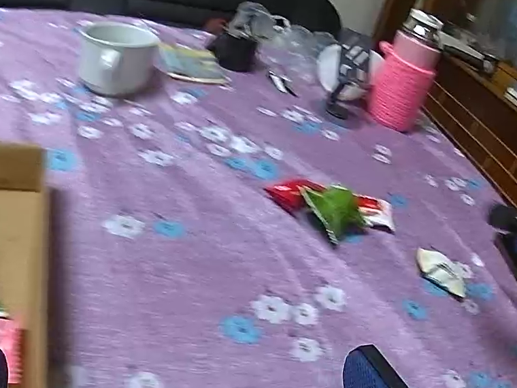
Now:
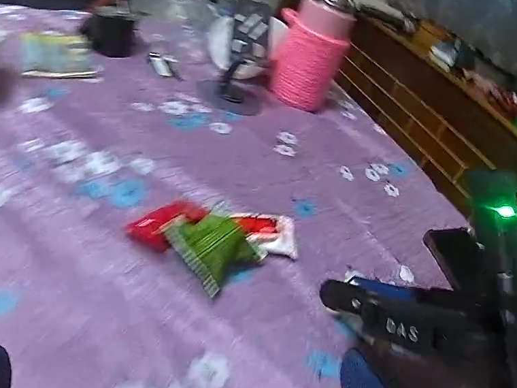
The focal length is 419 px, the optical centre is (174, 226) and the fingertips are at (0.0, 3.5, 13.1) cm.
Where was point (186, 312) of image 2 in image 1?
[314, 253]
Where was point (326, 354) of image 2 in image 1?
[415, 302]
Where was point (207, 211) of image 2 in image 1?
[325, 188]
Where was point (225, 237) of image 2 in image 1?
[342, 203]
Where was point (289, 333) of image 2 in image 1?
[389, 282]
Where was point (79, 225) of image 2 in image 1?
[231, 184]
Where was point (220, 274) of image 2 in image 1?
[339, 231]
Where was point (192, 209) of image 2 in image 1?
[314, 185]
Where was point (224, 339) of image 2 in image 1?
[342, 276]
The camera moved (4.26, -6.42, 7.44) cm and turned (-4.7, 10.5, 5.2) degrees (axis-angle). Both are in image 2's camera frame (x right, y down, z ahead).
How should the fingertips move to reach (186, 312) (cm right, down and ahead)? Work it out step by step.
Same point in image 1: (314, 253)
Lens distortion: small
With the camera's turn undone = (314, 253) rotated by (4.7, -10.5, -5.2) degrees = (233, 209)
Disparity in y = 209 − 312 = -103 px
Pixels from centre = 209 − 226 = -17 px
Depth = (focal length × move down − pixels from centre × move ahead) ÷ disparity = (419 × (-6.42) − (-17) × 7.44) ÷ (-103) = (-2689.98 − (-126.48)) ÷ (-103) = -2563.5 ÷ (-103) = 24.9 cm
Right of the camera = (x − centre x) × depth ÷ focal length = (186 − 174) × 24.9 ÷ 419 = 0.7 cm
Down from the camera = (y − centre y) × depth ÷ focal length = (312 − 226) × 24.9 ÷ 419 = 5.1 cm
From the fingertips = (right, down, depth) − fingertips = (0.7, 5.1, 24.9) − (0.0, 3.5, 13.1) = (0.7, 1.6, 11.8) cm
Is that point where the fingertips would close? no
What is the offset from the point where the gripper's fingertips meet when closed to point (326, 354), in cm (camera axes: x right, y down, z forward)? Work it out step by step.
Same point in image 1: (415, 302)
Lens distortion: significant, but it mostly cancels in the depth
With the camera's turn undone = (415, 302) rotated by (4.7, -10.5, -5.2) degrees = (324, 245)
Disparity in y = 245 − 354 = -109 px
Pixels from centre = 245 − 226 = 19 px
Depth = (focal length × move down − pixels from centre × move ahead) ÷ disparity = (419 × (-6.42) − 19 × 7.44) ÷ (-109) = (-2689.98 − 141.36) ÷ (-109) = -2831.34 ÷ (-109) = 26.0 cm
Right of the camera ≈ 10.3 cm
Down from the camera ≈ 8.6 cm
From the fingertips = (right, down, depth) − fingertips = (10.3, 8.6, 26.0) − (0.0, 3.5, 13.1) = (10.3, 5.1, 12.9) cm
Is that point where the fingertips would close? no
